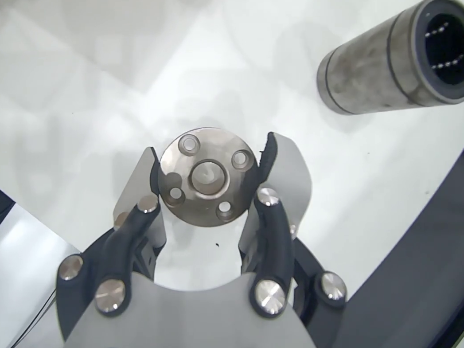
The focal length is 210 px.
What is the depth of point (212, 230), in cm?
15.8
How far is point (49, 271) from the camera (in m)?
0.388
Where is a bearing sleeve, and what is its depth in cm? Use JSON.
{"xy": [399, 54], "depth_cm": 9.0}
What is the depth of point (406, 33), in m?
0.086
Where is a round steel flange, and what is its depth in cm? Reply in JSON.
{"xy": [207, 176], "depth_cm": 11.0}
